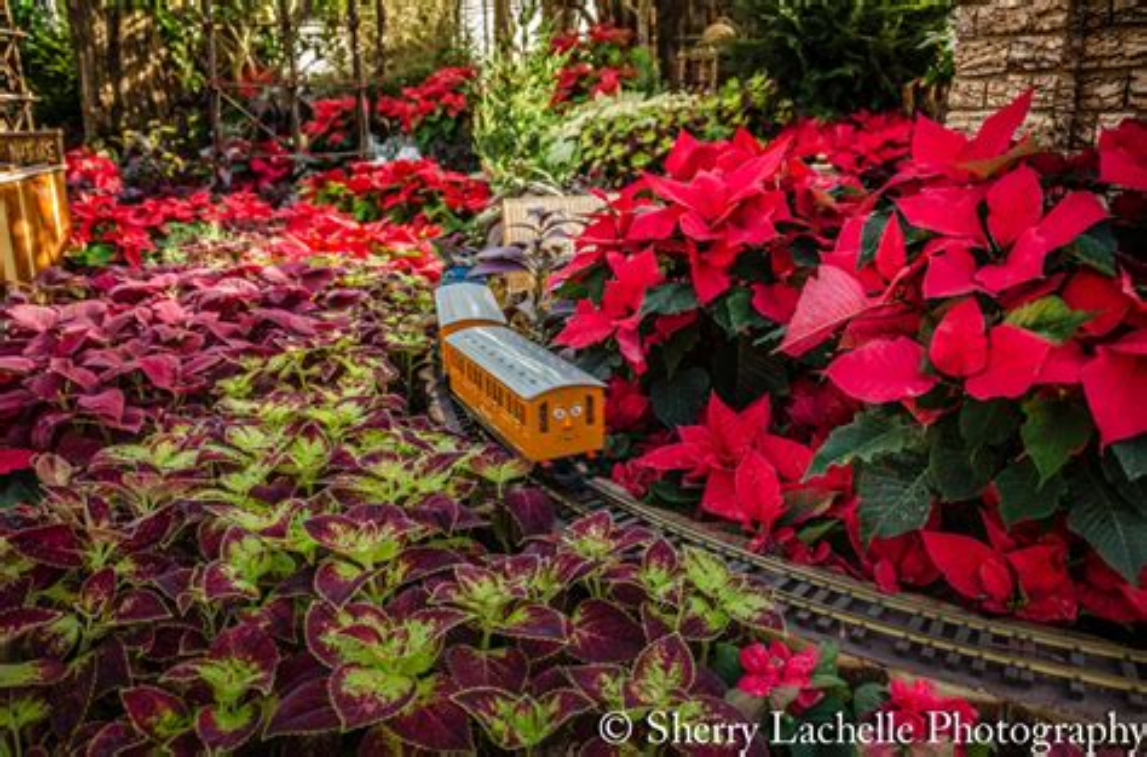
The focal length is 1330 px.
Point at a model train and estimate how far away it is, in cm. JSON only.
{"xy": [516, 380], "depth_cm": 189.1}
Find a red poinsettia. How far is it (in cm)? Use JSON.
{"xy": [736, 463], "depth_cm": 181.3}
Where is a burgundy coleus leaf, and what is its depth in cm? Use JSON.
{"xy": [521, 714], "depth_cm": 130.9}
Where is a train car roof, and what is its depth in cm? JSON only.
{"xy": [519, 361], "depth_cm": 197.5}
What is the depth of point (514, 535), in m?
1.669
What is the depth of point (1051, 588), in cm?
154.5
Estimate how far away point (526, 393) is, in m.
1.837
